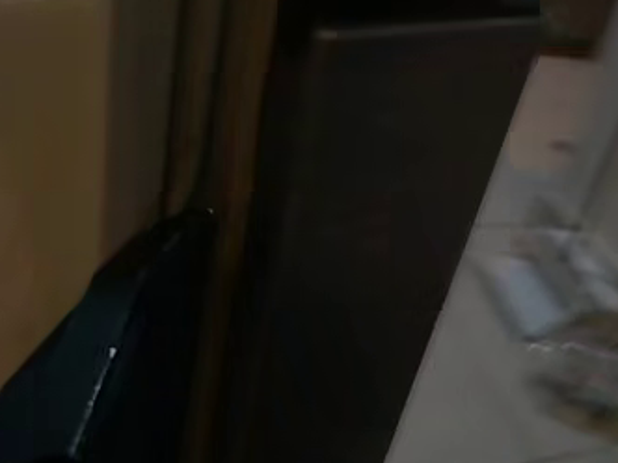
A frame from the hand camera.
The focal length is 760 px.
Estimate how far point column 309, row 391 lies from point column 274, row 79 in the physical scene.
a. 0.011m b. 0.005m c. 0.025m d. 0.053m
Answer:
d
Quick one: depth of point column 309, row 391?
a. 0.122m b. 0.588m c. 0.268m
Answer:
a
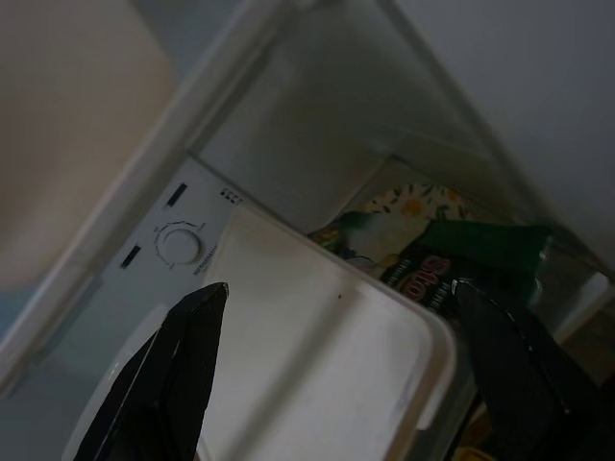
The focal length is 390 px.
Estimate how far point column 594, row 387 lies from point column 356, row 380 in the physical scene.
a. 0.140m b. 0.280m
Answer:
a
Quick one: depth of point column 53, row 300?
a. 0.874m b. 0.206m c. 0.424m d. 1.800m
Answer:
b
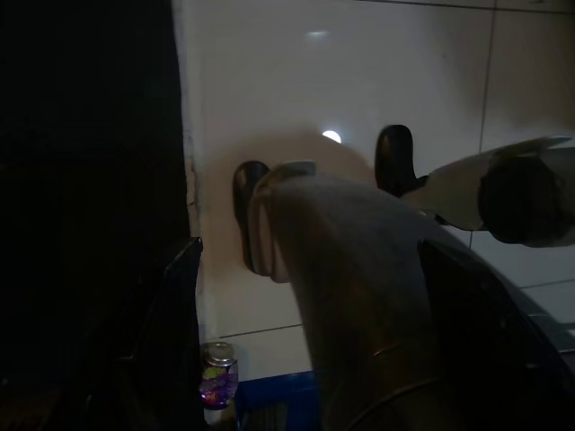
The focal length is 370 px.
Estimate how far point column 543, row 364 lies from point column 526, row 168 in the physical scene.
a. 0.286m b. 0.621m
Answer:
a
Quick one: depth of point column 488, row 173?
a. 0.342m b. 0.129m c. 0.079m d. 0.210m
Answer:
a
